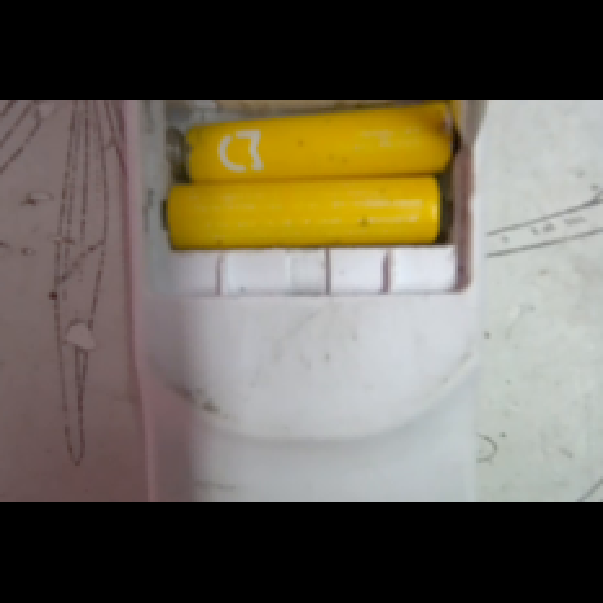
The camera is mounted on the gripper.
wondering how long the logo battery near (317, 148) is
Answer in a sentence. The estimate for the length of the logo battery near (317, 148) is 42 mm.
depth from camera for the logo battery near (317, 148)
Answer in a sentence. The range from the camera to the logo battery near (317, 148) is 77 mm.
